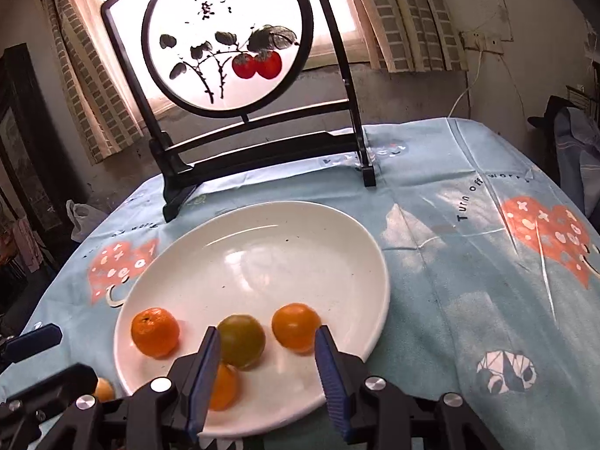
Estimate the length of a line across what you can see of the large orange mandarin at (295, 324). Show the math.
Real span: about 3.3 cm
Opposite edges: (287, 348), (303, 303)
Span in pixels = sqrt((303 - 287)^2 + (348 - 303)^2) = 48 px
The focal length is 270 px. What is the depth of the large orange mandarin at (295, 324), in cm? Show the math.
Distance = focal length * real span / span in pixels = 270 * 3.3 / 48 = 18.6 cm
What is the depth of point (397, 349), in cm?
17.3
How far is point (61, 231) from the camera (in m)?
1.315
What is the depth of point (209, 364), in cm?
9.6
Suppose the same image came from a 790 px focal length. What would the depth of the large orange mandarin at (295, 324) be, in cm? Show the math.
Distance = focal length * real span / span in pixels = 790 * 3.3 / 48 = 54.3 cm
